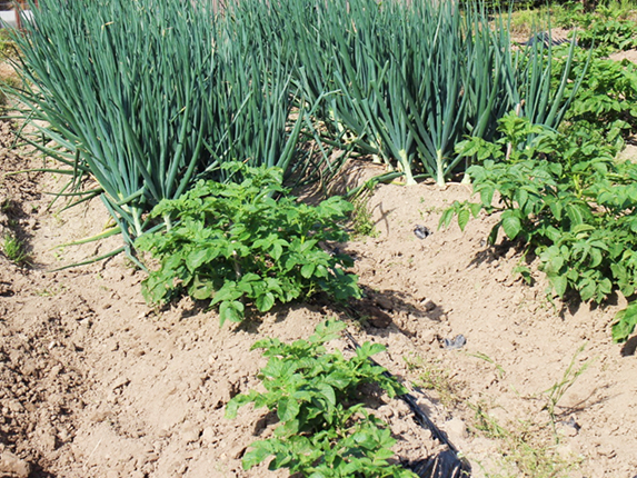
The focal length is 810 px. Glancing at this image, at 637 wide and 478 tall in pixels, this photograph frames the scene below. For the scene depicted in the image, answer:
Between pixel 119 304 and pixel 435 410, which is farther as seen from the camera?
pixel 119 304

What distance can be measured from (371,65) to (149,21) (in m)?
1.30

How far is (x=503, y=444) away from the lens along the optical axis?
252 cm

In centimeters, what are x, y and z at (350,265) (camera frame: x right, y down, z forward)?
(12, 10, 296)

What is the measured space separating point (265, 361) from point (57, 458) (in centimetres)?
72

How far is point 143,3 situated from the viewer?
550 centimetres

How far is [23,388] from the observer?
2.81 metres

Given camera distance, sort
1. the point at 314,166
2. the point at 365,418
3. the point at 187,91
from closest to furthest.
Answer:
the point at 365,418 → the point at 187,91 → the point at 314,166

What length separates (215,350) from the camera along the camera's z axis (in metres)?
2.84

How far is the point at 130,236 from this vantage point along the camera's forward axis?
375 cm

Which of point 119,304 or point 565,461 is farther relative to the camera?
point 119,304

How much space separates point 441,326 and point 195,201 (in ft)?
3.65

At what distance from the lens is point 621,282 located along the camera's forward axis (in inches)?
114

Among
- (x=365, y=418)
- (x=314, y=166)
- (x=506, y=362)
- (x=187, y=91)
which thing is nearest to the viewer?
(x=365, y=418)

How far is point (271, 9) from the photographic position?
5443mm

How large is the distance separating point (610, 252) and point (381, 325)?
0.86m

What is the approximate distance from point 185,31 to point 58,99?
29.0 inches

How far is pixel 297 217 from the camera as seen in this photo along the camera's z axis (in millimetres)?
2827

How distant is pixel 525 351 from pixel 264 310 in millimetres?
1055

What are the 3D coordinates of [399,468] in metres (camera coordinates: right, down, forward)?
(0.20, 0.58, 2.06)

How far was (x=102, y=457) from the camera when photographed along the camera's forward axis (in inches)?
101

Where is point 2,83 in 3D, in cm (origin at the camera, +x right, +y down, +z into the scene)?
(-226, -111, 579)

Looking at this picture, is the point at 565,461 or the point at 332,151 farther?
the point at 332,151
